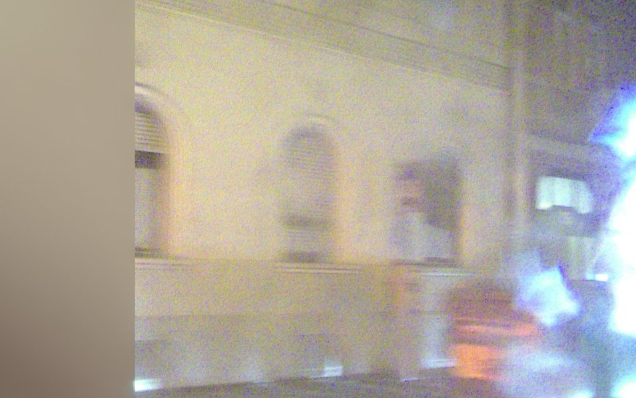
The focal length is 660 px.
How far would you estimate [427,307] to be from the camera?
1113 cm

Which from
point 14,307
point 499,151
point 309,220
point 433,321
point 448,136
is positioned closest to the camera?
point 14,307

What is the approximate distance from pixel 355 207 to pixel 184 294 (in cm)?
327

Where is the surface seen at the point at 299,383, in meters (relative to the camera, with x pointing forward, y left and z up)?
(9.13, 0.26, -2.49)

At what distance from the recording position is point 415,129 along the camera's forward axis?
36.8 ft

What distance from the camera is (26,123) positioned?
7226mm

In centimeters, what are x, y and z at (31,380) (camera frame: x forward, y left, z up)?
(684, 320, -194)

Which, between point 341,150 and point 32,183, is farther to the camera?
point 341,150

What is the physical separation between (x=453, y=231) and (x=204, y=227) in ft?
17.5

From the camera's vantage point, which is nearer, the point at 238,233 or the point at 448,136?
the point at 238,233

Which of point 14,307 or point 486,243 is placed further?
point 486,243

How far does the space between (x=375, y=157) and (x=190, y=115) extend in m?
3.30

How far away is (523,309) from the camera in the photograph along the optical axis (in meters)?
6.61

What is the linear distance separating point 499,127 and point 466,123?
0.89m

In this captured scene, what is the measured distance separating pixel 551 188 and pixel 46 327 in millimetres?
11574

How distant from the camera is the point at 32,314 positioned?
701cm

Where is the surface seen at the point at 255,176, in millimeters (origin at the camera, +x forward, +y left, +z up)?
(9236, 885, 301)

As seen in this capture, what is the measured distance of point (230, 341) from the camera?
8.62 m

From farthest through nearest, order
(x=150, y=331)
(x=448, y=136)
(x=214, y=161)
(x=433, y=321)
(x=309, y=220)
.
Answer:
(x=448, y=136), (x=433, y=321), (x=309, y=220), (x=214, y=161), (x=150, y=331)

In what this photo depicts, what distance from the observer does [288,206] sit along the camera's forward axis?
9912 millimetres

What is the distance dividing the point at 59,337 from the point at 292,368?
3.42m

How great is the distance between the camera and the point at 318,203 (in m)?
10.3

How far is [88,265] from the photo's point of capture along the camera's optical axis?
750 cm
